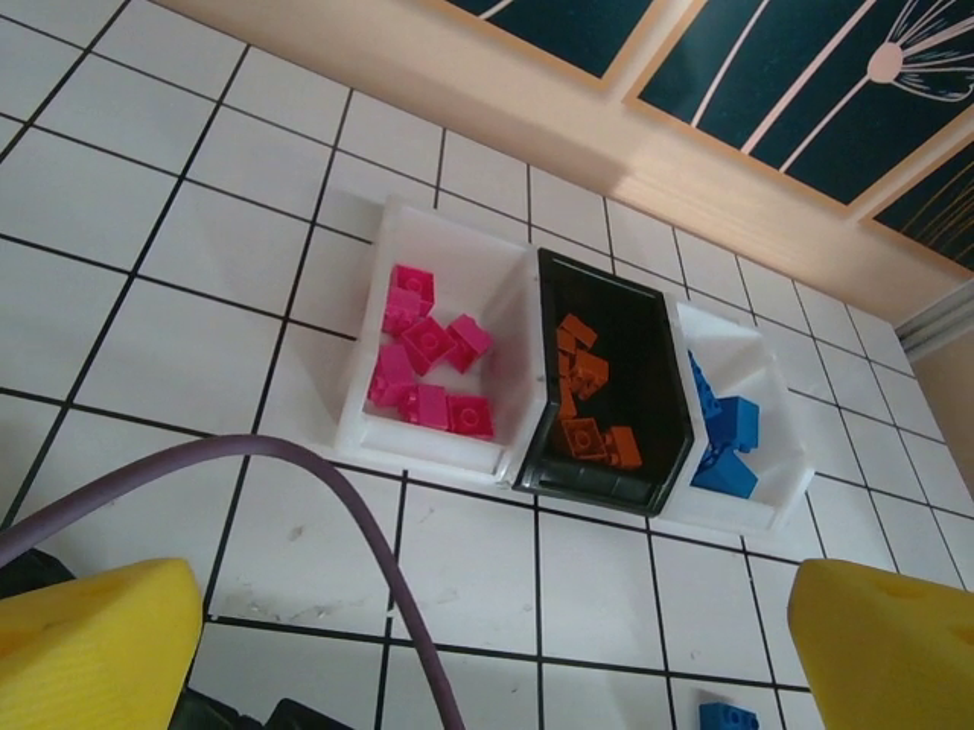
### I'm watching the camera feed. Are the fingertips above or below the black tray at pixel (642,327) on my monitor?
Below

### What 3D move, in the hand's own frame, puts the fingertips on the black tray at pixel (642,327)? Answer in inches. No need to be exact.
Right by 5 inches, down by 5 inches, forward by 16 inches

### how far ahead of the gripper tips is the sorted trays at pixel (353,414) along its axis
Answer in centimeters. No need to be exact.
23 centimeters

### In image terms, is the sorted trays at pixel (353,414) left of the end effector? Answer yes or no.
Yes

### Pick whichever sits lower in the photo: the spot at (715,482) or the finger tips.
The finger tips

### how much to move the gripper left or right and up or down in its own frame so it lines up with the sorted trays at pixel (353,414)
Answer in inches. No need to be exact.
Left by 3 inches, down by 4 inches

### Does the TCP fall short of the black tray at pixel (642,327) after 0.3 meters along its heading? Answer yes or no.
Yes

